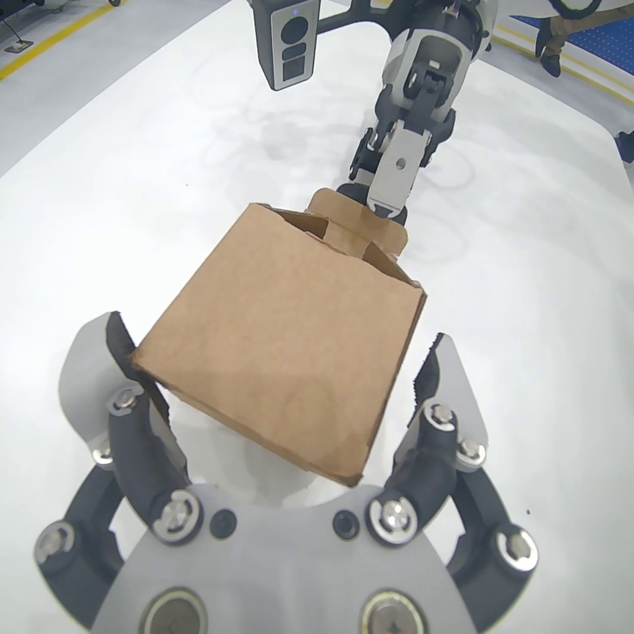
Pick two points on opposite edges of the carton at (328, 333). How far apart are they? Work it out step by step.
Physical size ≈ 8.0 cm
Endpoints: (202, 264), (397, 372)
Size in the image = √((397 - 202)² + (372 - 264)²) = 223 px
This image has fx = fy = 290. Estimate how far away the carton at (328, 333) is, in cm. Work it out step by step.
Depth = focal length · physical size / size in the image = 290 · 8.0 / 223 = 10.4 cm
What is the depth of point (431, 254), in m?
0.231
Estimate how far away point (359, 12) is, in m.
0.185
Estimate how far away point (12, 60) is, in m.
1.274
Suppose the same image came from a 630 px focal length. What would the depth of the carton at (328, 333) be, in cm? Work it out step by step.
Depth = focal length · physical size / size in the image = 630 · 8.0 / 223 = 22.6 cm
